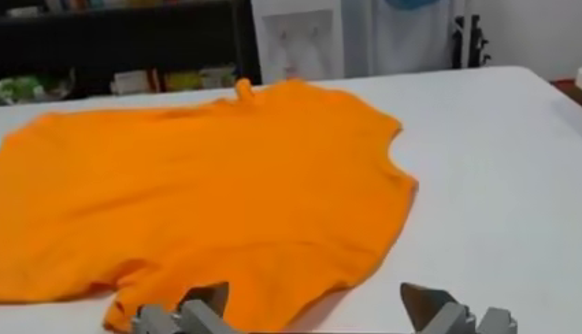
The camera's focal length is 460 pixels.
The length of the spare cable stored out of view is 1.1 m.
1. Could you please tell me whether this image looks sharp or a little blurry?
The image looks a little blurry and lacks fine detail.
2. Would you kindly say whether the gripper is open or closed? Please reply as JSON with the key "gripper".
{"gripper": "open"}
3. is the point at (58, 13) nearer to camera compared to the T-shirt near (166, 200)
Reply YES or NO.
NO
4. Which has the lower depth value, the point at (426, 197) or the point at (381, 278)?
the point at (381, 278)
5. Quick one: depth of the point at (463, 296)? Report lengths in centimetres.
29.8 cm
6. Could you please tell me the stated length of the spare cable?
It is 1.1 m.
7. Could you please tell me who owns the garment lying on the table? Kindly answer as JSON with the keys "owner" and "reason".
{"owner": null, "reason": "The photo can't show who owns the garment, so I can't tell."}
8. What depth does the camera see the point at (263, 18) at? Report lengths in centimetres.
153.0 cm
